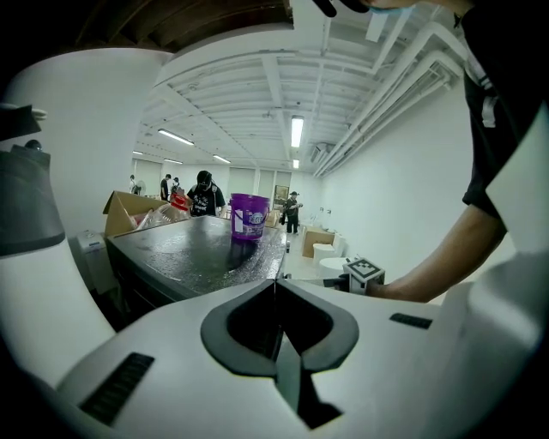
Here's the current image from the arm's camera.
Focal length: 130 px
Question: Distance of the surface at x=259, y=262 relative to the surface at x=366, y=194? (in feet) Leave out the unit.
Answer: 7.8

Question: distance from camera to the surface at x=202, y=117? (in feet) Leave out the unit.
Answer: 7.2

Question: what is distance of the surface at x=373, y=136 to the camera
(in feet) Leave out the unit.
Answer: 5.6

